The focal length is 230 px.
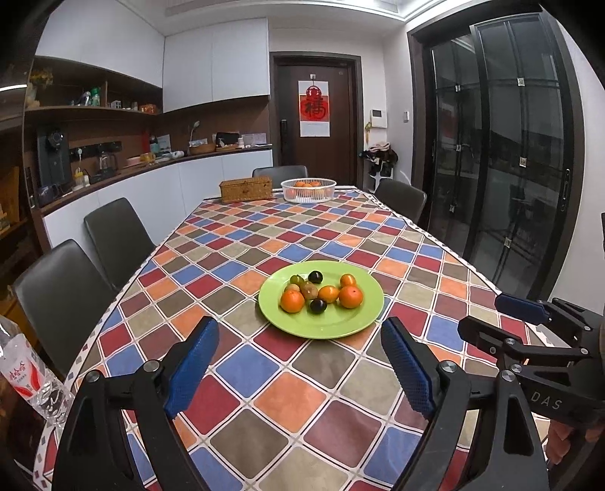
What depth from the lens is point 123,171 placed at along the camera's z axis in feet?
4.12

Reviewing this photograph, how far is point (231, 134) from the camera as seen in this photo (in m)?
2.00

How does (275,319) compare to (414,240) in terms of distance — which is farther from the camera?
(414,240)

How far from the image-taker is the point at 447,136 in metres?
1.43

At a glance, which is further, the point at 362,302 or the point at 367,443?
the point at 362,302

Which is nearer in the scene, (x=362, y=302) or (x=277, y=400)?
(x=277, y=400)

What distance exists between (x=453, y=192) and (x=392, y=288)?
1.64 meters

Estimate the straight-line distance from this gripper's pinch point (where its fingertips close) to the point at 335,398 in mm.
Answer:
184

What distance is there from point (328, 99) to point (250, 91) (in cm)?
94.8

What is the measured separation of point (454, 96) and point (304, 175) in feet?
4.62

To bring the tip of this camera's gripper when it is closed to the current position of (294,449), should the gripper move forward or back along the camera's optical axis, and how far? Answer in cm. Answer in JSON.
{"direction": "forward", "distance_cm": 5.4}

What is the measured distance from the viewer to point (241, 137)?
2031mm

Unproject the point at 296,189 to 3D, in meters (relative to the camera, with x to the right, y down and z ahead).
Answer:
(-0.015, -0.295, 0.996)

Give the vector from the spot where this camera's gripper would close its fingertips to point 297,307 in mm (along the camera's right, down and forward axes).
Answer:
(-3, 47, 241)

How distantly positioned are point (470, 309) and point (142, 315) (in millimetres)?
649

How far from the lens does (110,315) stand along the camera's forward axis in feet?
1.20

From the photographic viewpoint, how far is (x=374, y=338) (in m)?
0.33

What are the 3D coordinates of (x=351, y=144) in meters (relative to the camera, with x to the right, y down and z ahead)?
(0.585, -1.294, 2.401)

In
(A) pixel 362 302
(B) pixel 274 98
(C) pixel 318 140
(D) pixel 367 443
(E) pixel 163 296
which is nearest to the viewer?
(D) pixel 367 443

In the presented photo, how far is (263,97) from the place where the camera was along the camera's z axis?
174.0 cm

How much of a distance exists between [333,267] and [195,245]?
430 millimetres

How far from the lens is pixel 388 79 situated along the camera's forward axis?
184.8cm

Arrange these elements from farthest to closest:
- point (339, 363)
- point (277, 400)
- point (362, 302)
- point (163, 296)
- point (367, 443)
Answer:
1. point (163, 296)
2. point (362, 302)
3. point (339, 363)
4. point (277, 400)
5. point (367, 443)

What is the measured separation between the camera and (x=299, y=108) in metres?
2.17

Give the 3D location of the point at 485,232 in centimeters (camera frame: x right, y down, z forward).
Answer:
(124.7, -16.2, 119.5)

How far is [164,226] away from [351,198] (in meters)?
1.38

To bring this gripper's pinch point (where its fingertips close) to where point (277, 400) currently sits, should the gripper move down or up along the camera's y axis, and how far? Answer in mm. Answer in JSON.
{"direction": "down", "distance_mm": 141}
